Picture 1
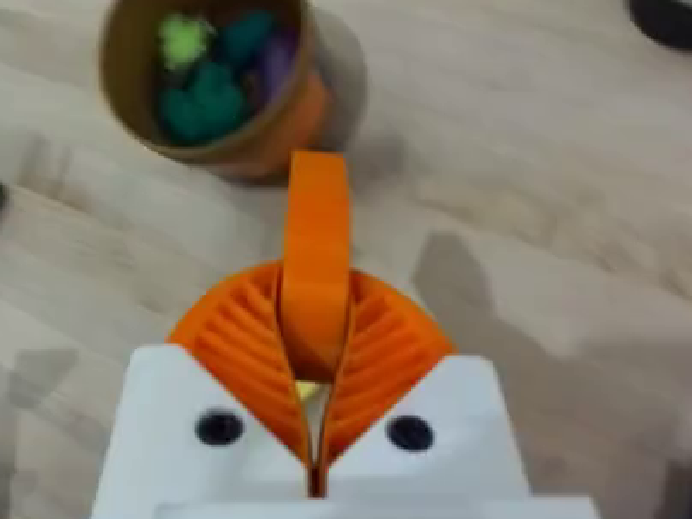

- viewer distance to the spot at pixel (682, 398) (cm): 39
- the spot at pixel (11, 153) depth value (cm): 52
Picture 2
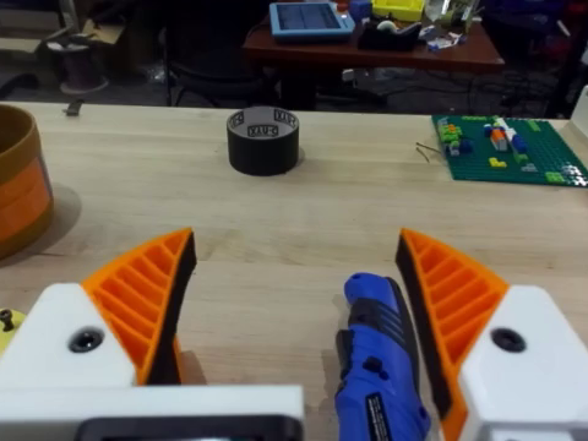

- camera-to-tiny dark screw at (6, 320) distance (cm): 32
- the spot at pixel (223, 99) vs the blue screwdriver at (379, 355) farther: spot at pixel (223, 99)
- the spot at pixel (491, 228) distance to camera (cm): 47
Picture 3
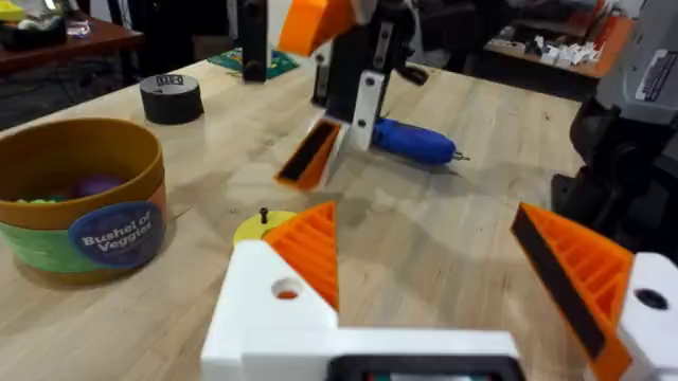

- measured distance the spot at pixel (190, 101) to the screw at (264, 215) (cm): 30
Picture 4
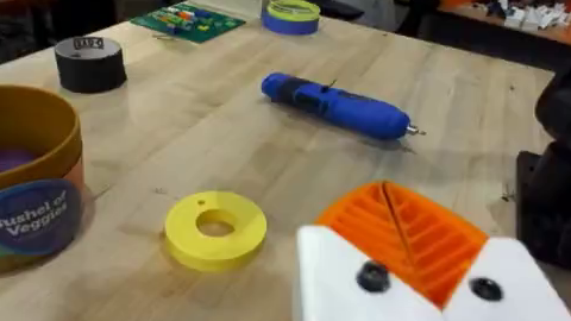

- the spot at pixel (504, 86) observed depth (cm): 78
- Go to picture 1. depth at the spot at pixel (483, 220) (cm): 43
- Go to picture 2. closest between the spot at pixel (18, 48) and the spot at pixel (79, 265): spot at pixel (79, 265)
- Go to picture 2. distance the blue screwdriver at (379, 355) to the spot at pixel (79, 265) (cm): 28
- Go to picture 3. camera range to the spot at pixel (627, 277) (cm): 15
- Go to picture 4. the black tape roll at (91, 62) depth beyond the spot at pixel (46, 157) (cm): 27
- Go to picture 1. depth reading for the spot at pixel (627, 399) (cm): 39
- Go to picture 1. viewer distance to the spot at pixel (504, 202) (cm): 43
